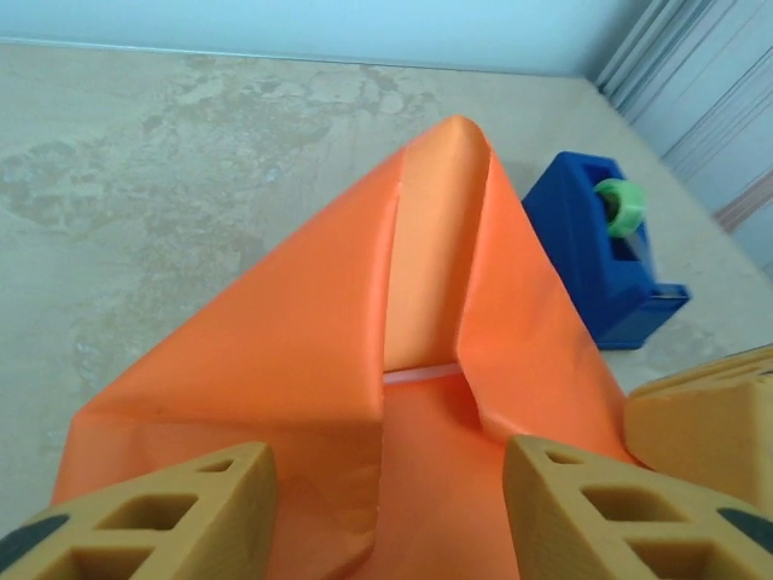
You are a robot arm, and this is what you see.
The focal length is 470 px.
Sideways adjustment for the orange paper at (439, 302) (millimeters)? Leave out the unit. Positive means right.
+14

Would a 18mm advance of the TCP along its approach vector fall short of the orange paper? (yes/no)
yes

up or down in the picture so the gripper points at the orange paper
up

